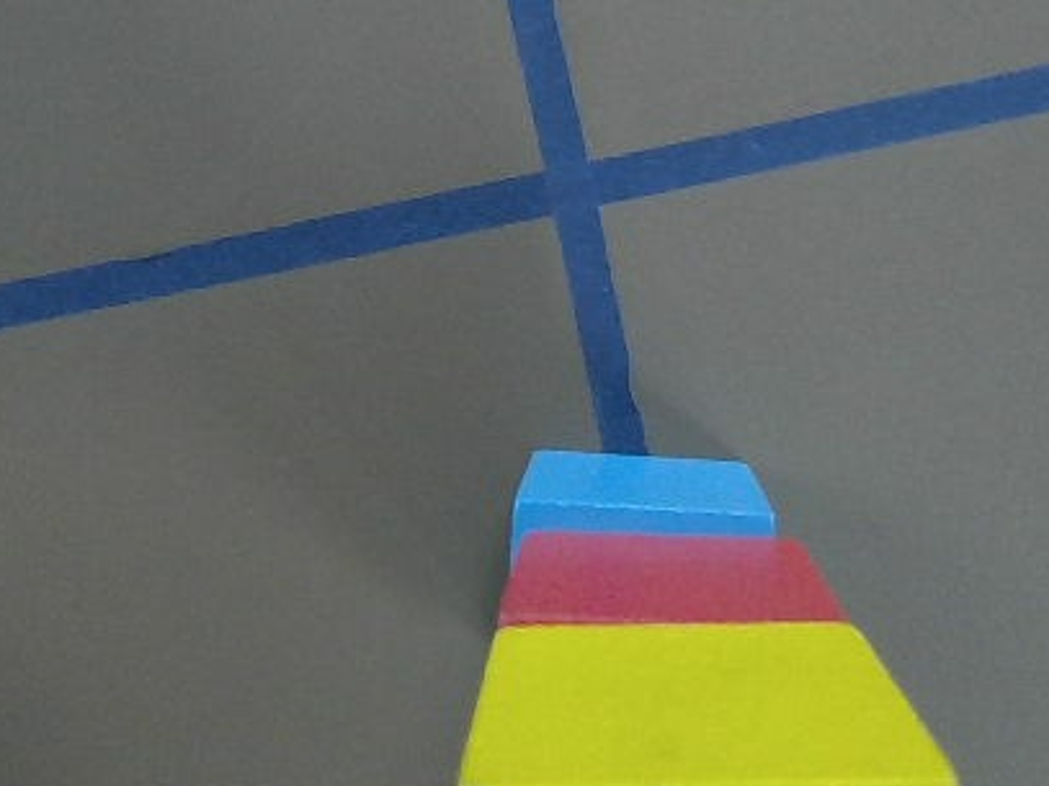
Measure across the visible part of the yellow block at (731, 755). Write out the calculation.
True span ≈ 5.2 cm
Edges: (467, 755), (942, 755)
Span in the image = 942 - 467 = 475 px
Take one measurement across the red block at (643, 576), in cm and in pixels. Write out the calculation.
True span ≈ 4.8 cm
Edges: (511, 578), (820, 575)
Span in the image = √((820 - 511)² + (578 - 575)²) = 309 px
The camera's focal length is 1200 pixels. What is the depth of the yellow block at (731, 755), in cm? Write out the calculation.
Distance from the camera = focal length × true span / span in the image = 1200 × 5.2 / 475 = 13.1 cm
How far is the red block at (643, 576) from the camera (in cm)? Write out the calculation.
Distance from the camera = focal length × true span / span in the image = 1200 × 4.8 / 309 = 18.6 cm
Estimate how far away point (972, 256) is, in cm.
26.4
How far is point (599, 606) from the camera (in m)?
0.174
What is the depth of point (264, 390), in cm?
26.9
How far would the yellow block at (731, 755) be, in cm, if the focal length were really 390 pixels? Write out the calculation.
Distance from the camera = focal length × true span / span in the image = 390 × 5.2 / 475 = 4.3 cm
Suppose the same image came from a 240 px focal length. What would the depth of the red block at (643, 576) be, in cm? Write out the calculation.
Distance from the camera = focal length × true span / span in the image = 240 × 4.8 / 309 = 3.7 cm
